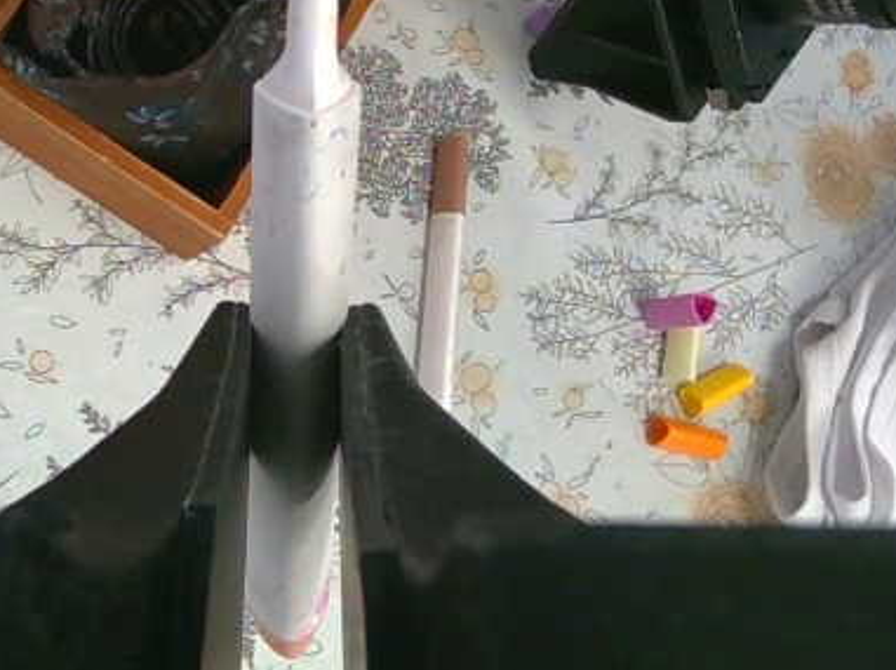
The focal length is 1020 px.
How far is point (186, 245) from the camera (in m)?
0.325
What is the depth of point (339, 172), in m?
0.117
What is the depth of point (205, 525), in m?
0.071
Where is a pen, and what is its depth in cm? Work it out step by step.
Pixel: (299, 158)
Endpoints: (253, 283), (345, 285)
Size in pixels = sqrt((345 - 253)**2 + (285 - 283)**2) = 92 px
True size ~ 1.1 cm
Depth = focal length * true size / size in pixels = 1020 * 1.1 / 92 = 12.2 cm
